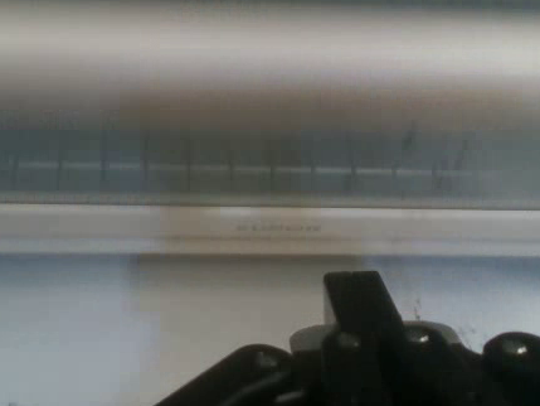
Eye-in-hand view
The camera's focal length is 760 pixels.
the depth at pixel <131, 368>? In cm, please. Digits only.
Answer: 38.7
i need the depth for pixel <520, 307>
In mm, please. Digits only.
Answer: 442
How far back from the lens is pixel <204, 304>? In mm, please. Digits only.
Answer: 414
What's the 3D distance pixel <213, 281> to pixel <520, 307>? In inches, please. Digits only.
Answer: 6.8
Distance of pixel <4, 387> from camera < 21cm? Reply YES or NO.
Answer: NO
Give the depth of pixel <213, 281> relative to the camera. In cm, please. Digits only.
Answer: 42.4
